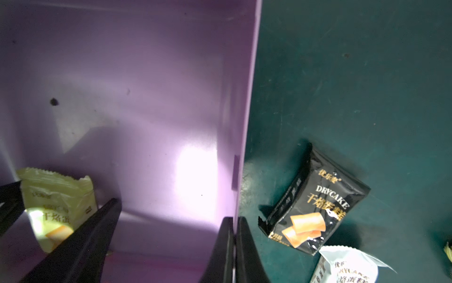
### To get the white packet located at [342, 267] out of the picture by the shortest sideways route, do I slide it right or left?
Right

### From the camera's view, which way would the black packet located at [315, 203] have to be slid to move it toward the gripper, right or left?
Left

